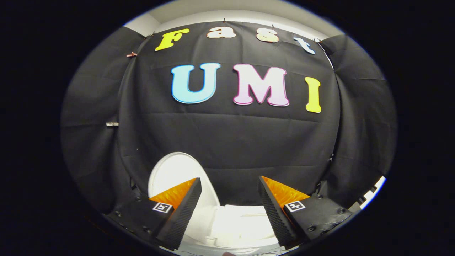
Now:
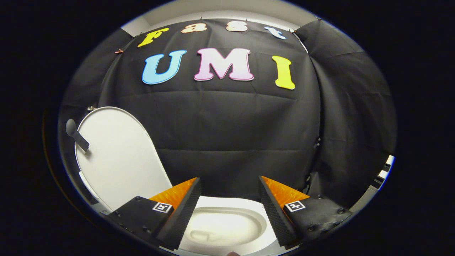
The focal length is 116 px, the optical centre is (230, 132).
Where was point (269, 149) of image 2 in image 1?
[293, 166]
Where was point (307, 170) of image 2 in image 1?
[318, 179]
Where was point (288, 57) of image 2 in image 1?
[318, 77]
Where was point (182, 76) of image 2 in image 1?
[219, 96]
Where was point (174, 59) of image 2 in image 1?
[207, 74]
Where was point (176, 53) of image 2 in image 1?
[209, 66]
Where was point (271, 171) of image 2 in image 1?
[291, 183]
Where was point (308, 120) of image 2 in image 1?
[326, 140]
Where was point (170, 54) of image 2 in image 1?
[202, 66]
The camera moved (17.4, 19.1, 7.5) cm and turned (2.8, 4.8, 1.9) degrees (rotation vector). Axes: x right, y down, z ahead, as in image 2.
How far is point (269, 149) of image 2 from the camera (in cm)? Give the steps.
In image 1: (293, 166)
Lens distortion: too large to triangulate
Estimated depth ~ 69.9 cm
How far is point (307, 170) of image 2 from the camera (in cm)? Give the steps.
In image 1: (318, 179)
Lens distortion: too large to triangulate
Estimated depth ~ 76.9 cm
